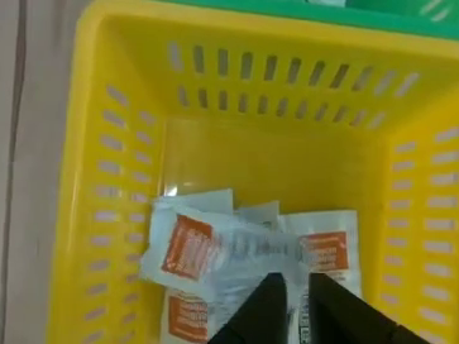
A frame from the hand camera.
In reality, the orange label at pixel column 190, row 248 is 0.015 metres wide.
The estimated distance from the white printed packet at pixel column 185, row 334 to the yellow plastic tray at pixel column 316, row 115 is 0.091 metres.
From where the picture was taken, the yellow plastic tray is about 0.148 metres away.
